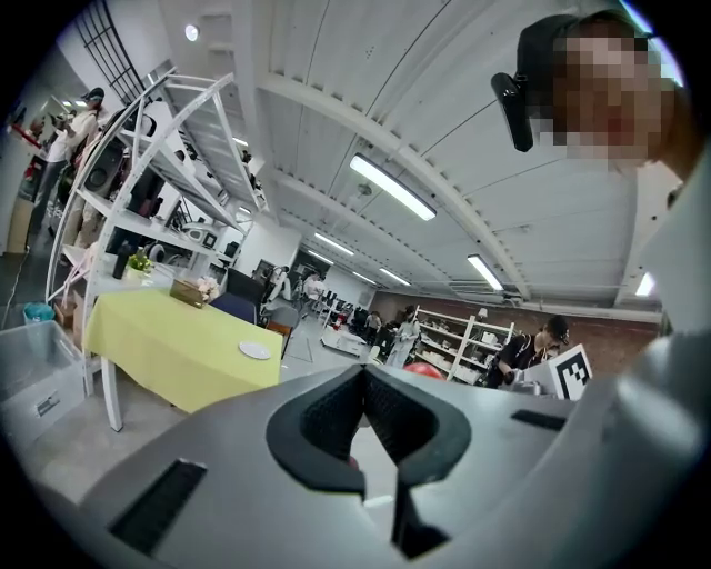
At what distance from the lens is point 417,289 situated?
17.228 ft

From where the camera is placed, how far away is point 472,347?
3.509 metres

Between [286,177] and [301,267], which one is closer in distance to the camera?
[286,177]

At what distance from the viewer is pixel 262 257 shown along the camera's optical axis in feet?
16.851

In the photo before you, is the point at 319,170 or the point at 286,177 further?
the point at 286,177

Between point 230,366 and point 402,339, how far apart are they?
9.196 ft

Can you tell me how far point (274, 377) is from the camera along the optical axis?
1.895 ft

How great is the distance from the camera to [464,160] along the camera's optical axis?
1353mm

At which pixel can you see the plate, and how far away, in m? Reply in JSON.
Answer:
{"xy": [253, 351], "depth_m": 0.671}

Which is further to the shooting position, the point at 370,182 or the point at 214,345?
the point at 370,182

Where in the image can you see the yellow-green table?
[167, 345]

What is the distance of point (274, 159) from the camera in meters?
2.528

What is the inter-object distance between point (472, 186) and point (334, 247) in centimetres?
400.6

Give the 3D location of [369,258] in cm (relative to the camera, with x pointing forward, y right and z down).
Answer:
(511.3, 33.4, -78.4)

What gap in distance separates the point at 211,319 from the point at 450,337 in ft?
16.177

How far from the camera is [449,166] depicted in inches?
59.59

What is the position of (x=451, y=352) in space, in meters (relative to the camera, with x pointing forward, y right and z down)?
(3.666, 2.293, 1.707)

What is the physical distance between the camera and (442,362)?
370.4cm

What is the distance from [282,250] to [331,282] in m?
2.028
